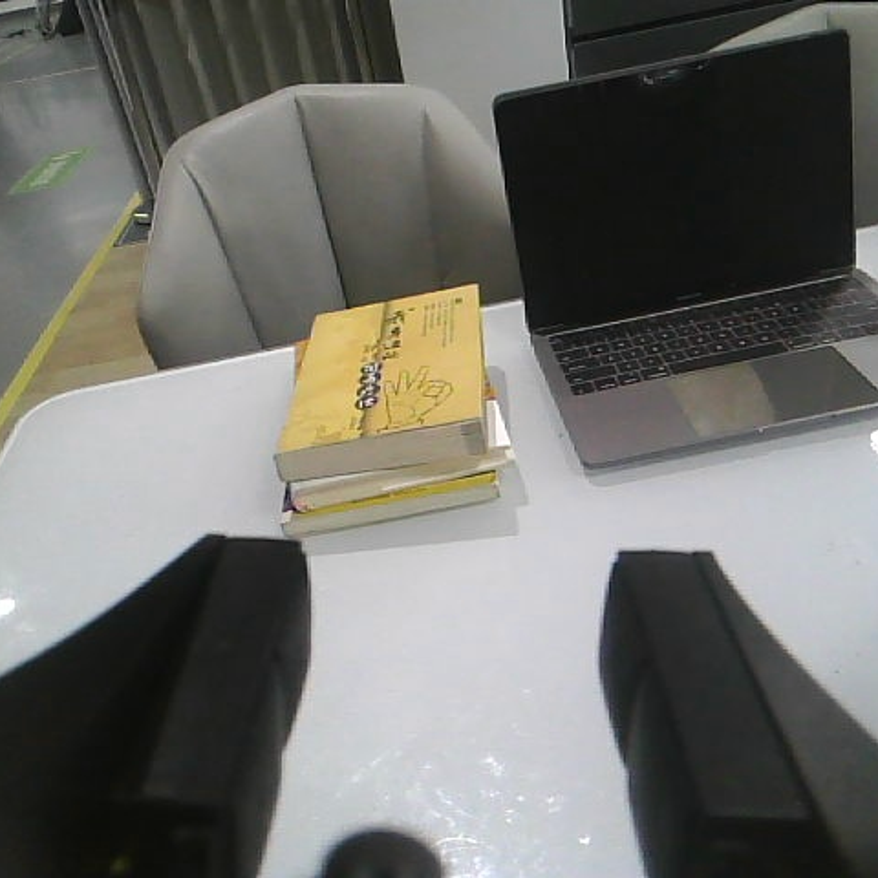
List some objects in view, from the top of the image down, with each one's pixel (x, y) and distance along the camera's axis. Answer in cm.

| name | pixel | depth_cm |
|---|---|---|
| gray upholstered chair | [291, 205] | 110.4 |
| yellow book | [397, 383] | 65.3 |
| yellow book | [483, 485] | 61.9 |

